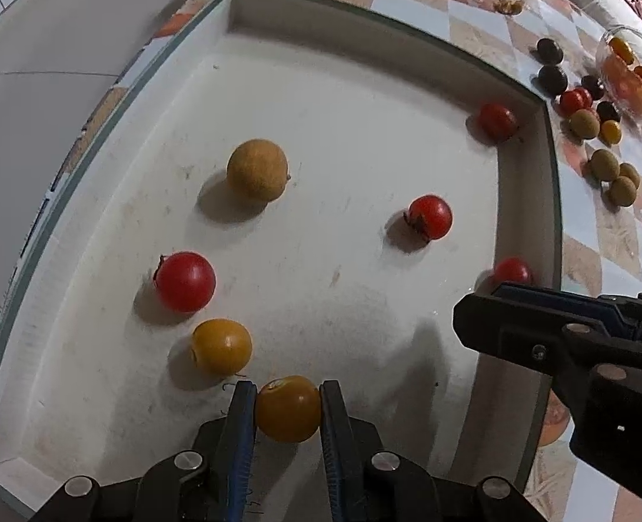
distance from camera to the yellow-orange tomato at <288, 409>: 10cm
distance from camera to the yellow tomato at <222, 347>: 12cm
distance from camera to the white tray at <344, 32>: 20cm
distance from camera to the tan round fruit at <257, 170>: 14cm
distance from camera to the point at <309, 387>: 11cm
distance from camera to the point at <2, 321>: 10cm
